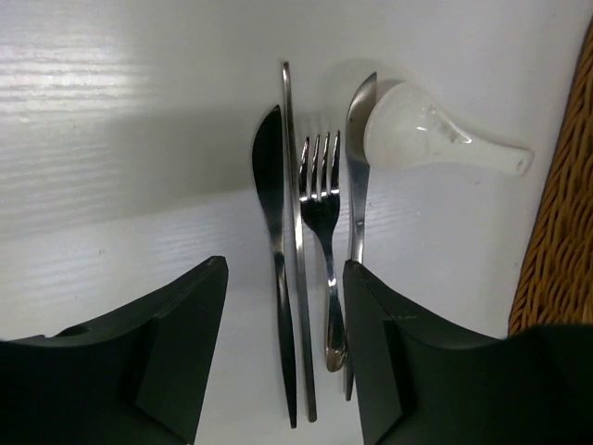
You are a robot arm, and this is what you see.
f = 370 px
Operator: Swiping the loose soup spoon @ column 426, row 139 away from the gripper: left or right, from the camera's view?
1) right 2) left
Robot: 1) right
Operator: Would it be a mistake to describe the loose soup spoon @ column 426, row 139 as being to the right of the dark knife @ column 268, row 190 in this photo?
1) yes 2) no
Robot: 2) no
